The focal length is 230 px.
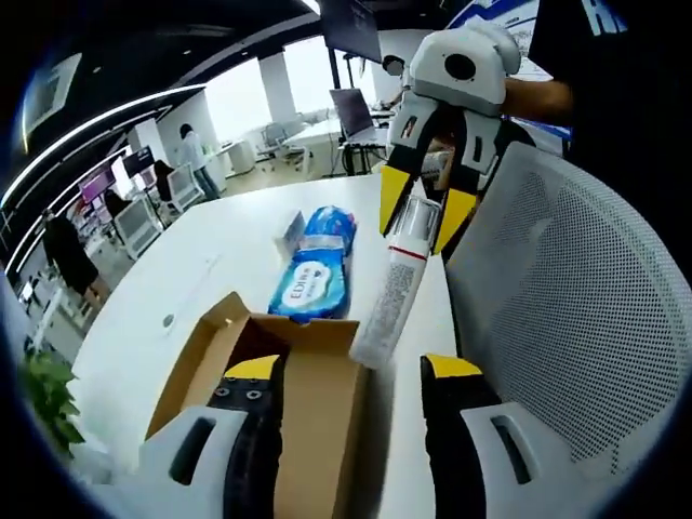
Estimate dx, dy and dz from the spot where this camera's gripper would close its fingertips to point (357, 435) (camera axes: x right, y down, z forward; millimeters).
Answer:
(6, 138, 65)

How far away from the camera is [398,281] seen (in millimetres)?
140

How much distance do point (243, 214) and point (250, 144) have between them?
4681 mm

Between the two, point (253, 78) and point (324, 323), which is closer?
point (324, 323)

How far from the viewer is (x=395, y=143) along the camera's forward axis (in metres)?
0.16

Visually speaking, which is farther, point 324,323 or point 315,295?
point 315,295

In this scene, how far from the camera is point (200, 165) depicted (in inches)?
109.53

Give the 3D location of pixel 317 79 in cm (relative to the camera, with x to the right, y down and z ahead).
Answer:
(-78.4, -377.1, 371.8)

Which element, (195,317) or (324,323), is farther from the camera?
(195,317)

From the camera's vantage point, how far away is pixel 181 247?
0.67m

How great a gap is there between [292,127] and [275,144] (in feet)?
2.00

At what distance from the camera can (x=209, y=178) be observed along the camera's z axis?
3041 millimetres

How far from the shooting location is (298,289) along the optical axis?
0.38 meters

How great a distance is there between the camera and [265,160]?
445.6cm

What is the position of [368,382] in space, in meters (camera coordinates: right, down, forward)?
(0.018, 0.158, 0.260)

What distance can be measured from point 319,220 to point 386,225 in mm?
356

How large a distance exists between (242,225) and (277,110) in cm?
488.3

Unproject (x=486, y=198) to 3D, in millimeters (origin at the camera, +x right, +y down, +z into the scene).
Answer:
(210, -94, 313)

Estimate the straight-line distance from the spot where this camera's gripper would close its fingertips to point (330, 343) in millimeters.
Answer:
180

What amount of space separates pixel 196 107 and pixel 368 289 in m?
6.59

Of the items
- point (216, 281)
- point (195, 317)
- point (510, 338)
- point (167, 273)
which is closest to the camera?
point (510, 338)

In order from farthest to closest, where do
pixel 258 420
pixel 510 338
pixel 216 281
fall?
pixel 216 281 > pixel 510 338 > pixel 258 420

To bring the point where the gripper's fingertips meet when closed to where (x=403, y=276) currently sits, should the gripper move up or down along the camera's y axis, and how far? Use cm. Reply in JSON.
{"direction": "up", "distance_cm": 3.9}

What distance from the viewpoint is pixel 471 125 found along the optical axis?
0.14 meters

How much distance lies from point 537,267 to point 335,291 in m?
0.30

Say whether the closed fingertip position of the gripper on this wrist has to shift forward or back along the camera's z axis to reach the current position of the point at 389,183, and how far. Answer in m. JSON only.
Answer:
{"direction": "forward", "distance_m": 0.028}

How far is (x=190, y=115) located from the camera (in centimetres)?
390.0
